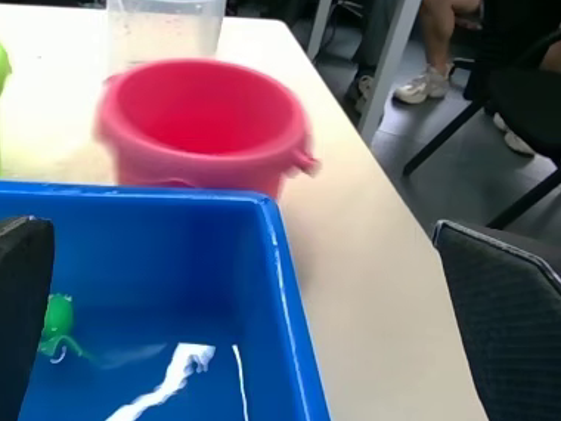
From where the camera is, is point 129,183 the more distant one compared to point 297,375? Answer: Yes.
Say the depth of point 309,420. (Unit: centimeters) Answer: Approximately 17.4 cm.
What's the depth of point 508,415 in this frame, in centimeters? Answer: Approximately 8.0 cm.
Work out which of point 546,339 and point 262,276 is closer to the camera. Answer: Point 546,339.
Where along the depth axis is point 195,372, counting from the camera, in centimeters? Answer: Approximately 25.2 cm.
